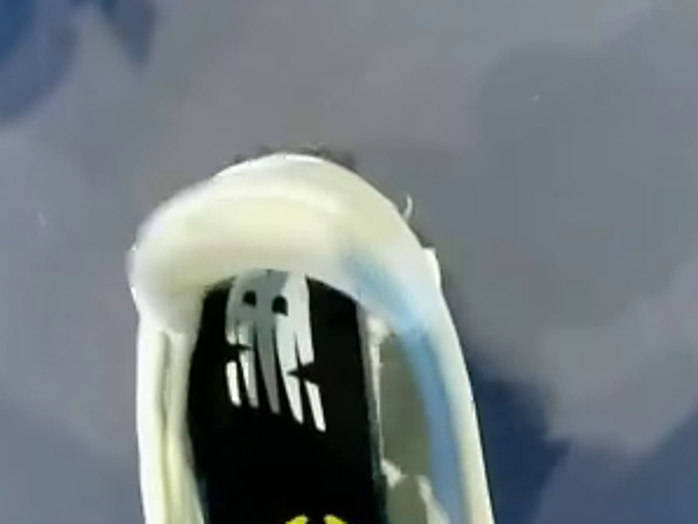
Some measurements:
In this image, the depth of the spot at pixel [134, 436] is roughly seventeen centimetres.
From the viewpoint of this photo, the spot at pixel [481, 125] is nineteen centimetres away.
The spot at pixel [31, 50] has a depth from the camera of nineteen centimetres.
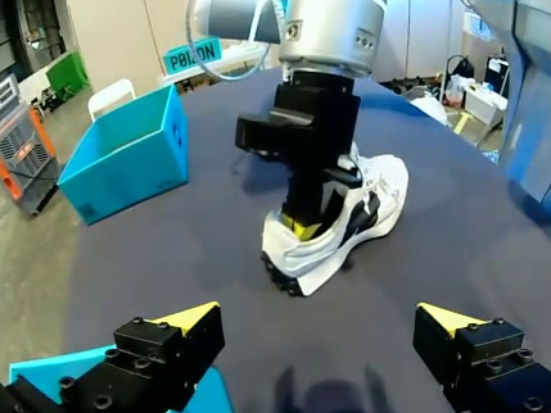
In this image, the depth of the trainer near [348, 213] is roughly thirty-one centimetres.
From the viewpoint of this photo, the spot at pixel [442, 196] is forty-two centimetres away.
The spot at pixel [448, 81] has a depth from the camera of two hundred nine centimetres.
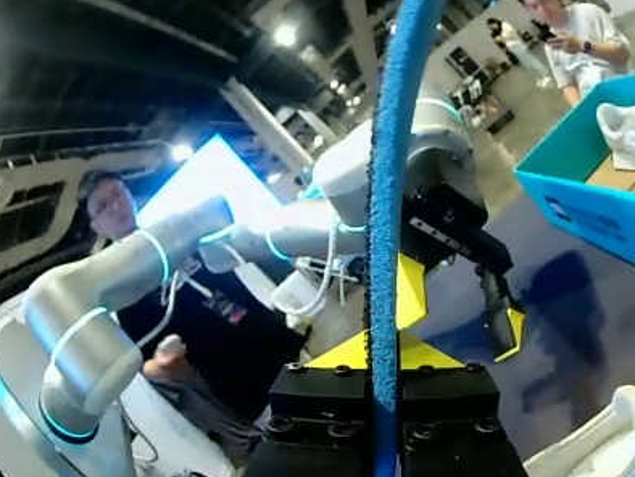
In this image, the depth of the insole near [397, 134] is roughly six centimetres.
From the viewpoint of this photo, the spot at pixel [502, 218] is seventy-seven centimetres away.
The spot at pixel [561, 277] has a depth from the camera of forty-four centimetres.
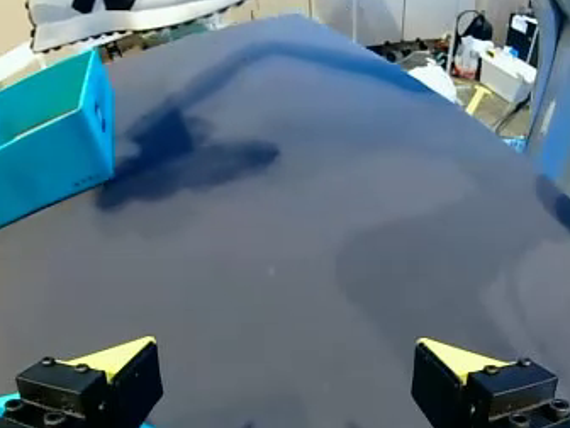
In this image, the depth of the spot at pixel [328, 277] is roughly forty centimetres.
From the viewpoint of this photo, the spot at pixel [22, 48] is one hundred sixty-nine centimetres away.
The spot at pixel [374, 267] has a depth from the camera of forty centimetres.
